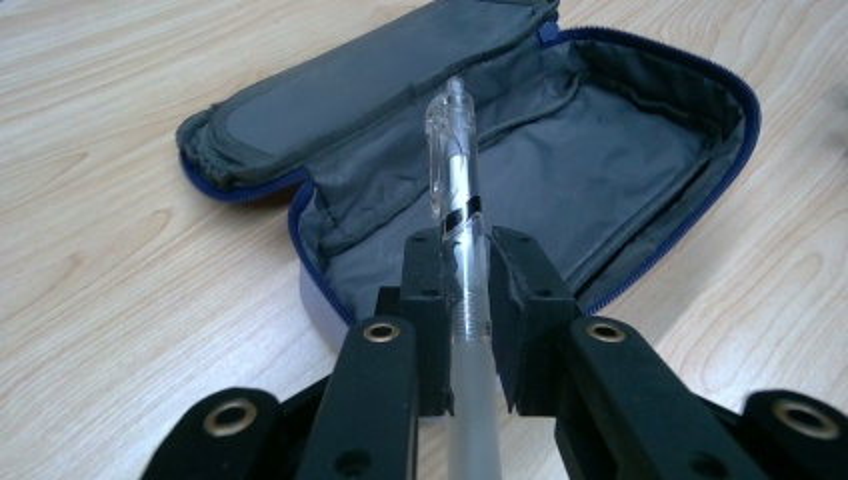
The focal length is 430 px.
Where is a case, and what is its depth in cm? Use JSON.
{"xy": [619, 121], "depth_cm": 24.5}
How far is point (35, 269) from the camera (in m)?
0.194
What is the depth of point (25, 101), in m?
0.251
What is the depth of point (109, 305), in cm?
18.6
